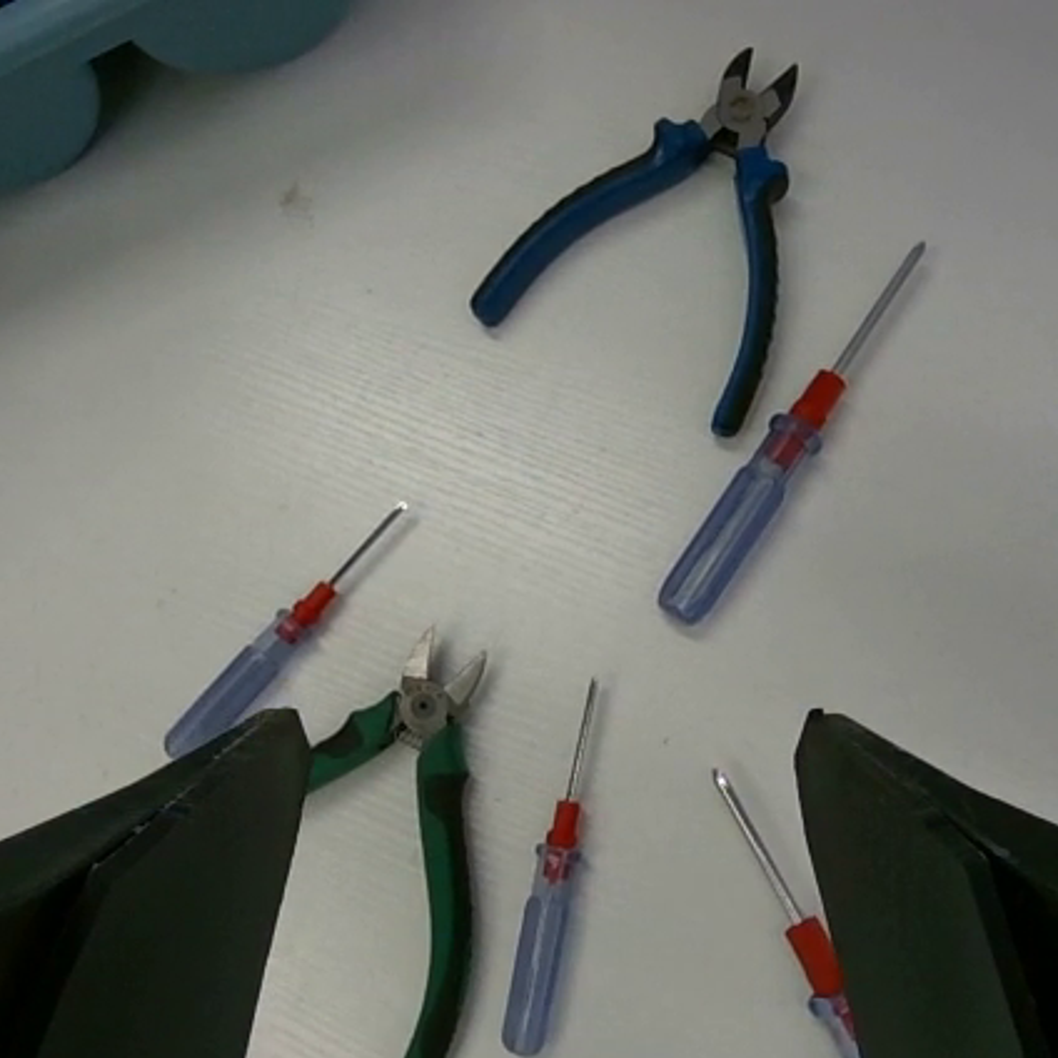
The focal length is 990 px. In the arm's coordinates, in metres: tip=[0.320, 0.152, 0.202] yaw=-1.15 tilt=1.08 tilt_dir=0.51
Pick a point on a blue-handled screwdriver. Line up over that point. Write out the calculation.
Blue-handled screwdriver: at (545, 922)
Where the gripper would land: (642, 777)
Error right in the image ≈ -0.032 m
Error up in the image ≈ -0.048 m
Image right, in the arm's axes = (cos(yaw), sin(yaw)) = (cos(-1.15), sin(-1.15)) = (0.408, -0.913)
Image up, in the arm's axes = (-sin(yaw), cos(yaw)) = (0.913, 0.408)
Move = error right × image right + error up × image up = -0.032 × (0.408, -0.913) + (-0.048) × (0.913, 0.408) = (-0.057, 0.010) m
Target = tip + move = (0.320, 0.152) + (-0.057, 0.010) = (0.263, 0.162) m
Length of the move = √((-0.057)² + 0.010²) = 0.058 m
Lined up already (within 0.02 m)? 0.058 ≥ 0.02, so no
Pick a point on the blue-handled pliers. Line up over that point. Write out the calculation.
Blue-handled pliers: at (734, 126)
Where the gripper would land: (642, 777)
Error right in the image ≈ 0.041 m
Error up in the image ≈ 0.239 m
Image right, in the arm's axes = (cos(yaw), sin(yaw)) = (cos(-1.15), sin(-1.15)) = (0.408, -0.913)
Image up, in the arm's axes = (-sin(yaw), cos(yaw)) = (0.913, 0.408)
Move = error right × image right + error up × image up = 0.041 × (0.408, -0.913) + 0.239 × (0.913, 0.408) = (0.235, 0.060) m
Target = tip + move = (0.320, 0.152) + (0.235, 0.060) = (0.555, 0.212) m
Length of the move = √(0.235² + 0.060²) = 0.243 m
Lined up already (within 0.02 m)? 0.243 ≥ 0.02, so no
